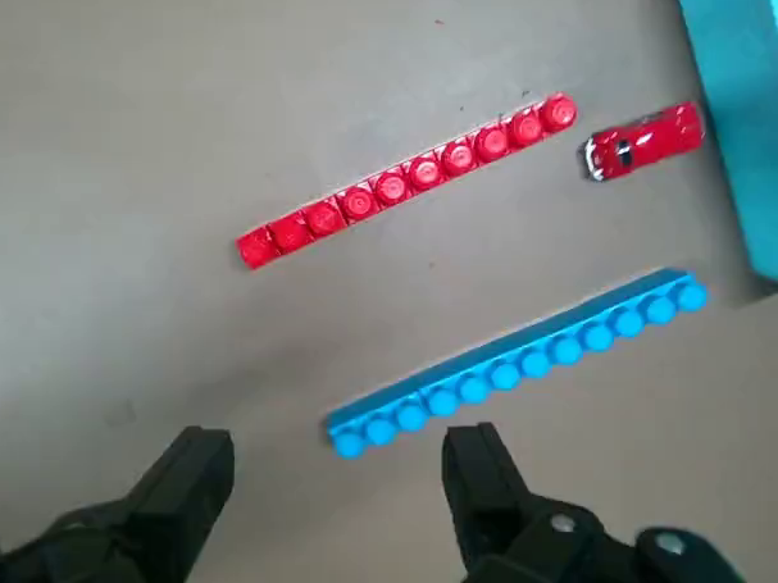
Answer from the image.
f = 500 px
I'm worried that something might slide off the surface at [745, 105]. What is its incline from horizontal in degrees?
85
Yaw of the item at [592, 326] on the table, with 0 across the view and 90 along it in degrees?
23
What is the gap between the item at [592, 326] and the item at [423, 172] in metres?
0.163
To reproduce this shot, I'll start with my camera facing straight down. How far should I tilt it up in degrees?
14
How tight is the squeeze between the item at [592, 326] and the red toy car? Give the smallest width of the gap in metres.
0.104
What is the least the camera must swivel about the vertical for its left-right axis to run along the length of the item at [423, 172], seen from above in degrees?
23
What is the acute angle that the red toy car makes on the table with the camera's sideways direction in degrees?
22
